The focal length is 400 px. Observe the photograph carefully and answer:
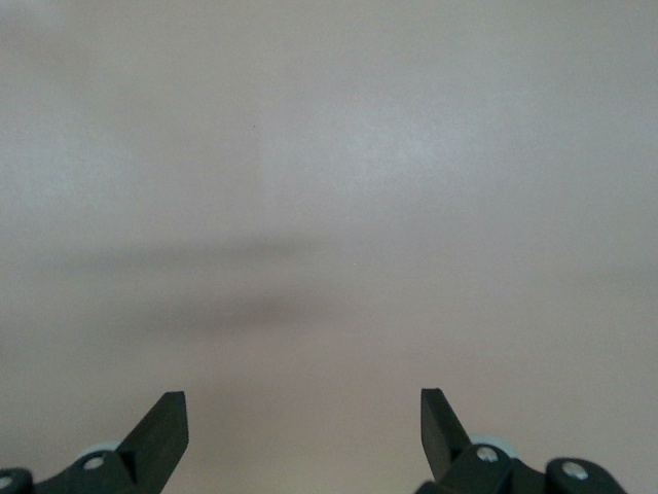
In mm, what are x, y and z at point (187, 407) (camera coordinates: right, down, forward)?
(-229, 252, 630)

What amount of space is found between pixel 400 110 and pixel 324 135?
11.4 centimetres

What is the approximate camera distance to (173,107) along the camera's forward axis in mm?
563

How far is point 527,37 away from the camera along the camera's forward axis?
55.3 cm

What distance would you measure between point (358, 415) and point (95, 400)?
1.379ft

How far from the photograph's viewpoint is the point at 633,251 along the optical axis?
0.598 m

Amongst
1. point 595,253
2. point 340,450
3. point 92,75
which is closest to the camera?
point 92,75

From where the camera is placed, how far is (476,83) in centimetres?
56.2

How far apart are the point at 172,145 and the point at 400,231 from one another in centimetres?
35.4

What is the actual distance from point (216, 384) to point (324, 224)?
11.98 inches

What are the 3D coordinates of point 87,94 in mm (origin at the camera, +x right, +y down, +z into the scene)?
(-346, -219, 560)

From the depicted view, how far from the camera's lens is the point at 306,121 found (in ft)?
1.861

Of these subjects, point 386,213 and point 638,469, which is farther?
point 638,469

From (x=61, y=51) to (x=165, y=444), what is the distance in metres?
0.630

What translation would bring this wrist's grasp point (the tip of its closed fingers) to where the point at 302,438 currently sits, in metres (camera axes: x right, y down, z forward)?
(-0.036, 0.248, 0.477)

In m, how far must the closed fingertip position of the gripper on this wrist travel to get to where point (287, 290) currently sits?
0.444

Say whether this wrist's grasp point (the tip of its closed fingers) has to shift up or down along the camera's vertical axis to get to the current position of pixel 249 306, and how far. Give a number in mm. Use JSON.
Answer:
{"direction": "down", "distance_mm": 28}

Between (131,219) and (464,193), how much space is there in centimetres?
49.3

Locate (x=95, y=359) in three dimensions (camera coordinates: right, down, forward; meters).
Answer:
(-0.370, 0.174, 0.618)

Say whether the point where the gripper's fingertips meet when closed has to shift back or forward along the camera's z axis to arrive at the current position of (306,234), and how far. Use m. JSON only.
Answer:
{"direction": "forward", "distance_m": 0.427}

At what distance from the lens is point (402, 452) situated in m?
0.645

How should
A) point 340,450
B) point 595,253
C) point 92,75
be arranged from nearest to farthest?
1. point 92,75
2. point 595,253
3. point 340,450

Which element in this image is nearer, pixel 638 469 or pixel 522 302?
pixel 522 302

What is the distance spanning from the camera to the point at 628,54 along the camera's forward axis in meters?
0.557

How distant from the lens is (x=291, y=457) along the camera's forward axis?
2.117 ft

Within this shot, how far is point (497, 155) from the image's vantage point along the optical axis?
0.577 meters
